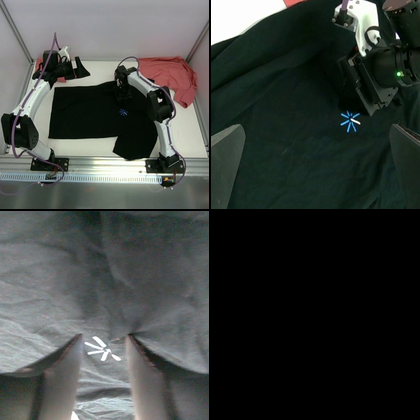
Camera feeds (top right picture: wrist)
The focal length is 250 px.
The black t-shirt at pixel column 258, row 103 appears at a camera distance of 37.9 centimeters.
The depth of the spot at pixel column 381, row 168 is 50.7 centimeters.
Looking through the camera, the spot at pixel column 217, row 83 is about 33.8 centimeters away.
The distance from the camera to the spot at pixel column 213, row 150 is 10.9 centimeters.
Out of the spot at pixel column 295, row 154 and the spot at pixel column 230, row 203, closest to the camera is the spot at pixel column 230, row 203.
Comparing how far the spot at pixel column 244, row 86 and the spot at pixel column 396, row 152 are from the camera, the farther is the spot at pixel column 244, row 86.
